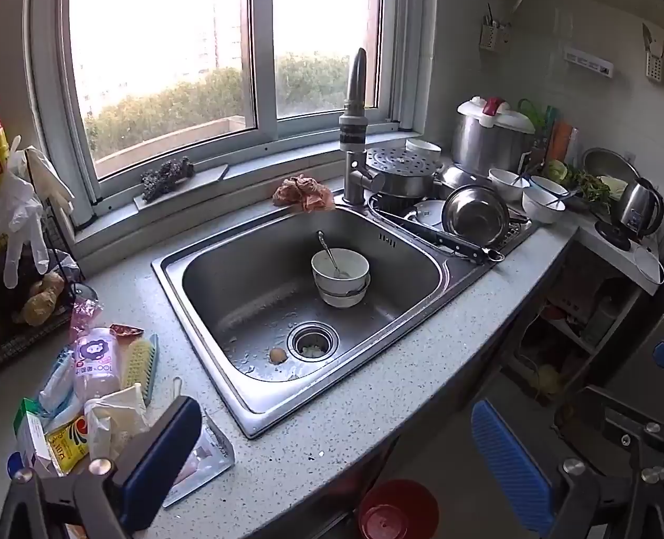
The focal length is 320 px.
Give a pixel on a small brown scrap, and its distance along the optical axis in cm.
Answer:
(277,355), 62.7 cm

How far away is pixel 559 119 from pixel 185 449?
61.68 inches

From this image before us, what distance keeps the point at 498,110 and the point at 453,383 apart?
0.794 metres

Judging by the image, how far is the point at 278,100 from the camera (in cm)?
79.8

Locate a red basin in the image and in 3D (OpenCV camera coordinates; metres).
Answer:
(398,516), at (0.205, 0.749, 0.756)

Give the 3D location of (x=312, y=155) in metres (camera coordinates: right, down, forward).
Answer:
(-0.049, -0.291, 0.782)

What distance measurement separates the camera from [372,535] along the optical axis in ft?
2.325

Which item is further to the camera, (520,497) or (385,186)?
(385,186)

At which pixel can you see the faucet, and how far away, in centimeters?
(355,124), 44.2 centimeters

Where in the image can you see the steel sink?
(203, 264)

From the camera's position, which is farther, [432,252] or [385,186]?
[385,186]

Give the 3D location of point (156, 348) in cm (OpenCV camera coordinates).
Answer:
(-24.2, 10.4, 38.5)

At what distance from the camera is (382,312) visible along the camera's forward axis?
0.717 meters

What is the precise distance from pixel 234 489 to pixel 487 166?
3.218 feet

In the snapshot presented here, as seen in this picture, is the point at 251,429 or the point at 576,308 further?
the point at 576,308

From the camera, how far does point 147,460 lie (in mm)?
67

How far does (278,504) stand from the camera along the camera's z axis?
0.808 feet

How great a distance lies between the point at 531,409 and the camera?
42.25 inches

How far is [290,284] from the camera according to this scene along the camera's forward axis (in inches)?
30.24

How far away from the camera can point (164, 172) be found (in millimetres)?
594

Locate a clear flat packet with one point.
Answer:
[203,459]

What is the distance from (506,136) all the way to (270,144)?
66.3 cm

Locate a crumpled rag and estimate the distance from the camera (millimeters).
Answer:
[303,192], 698 millimeters
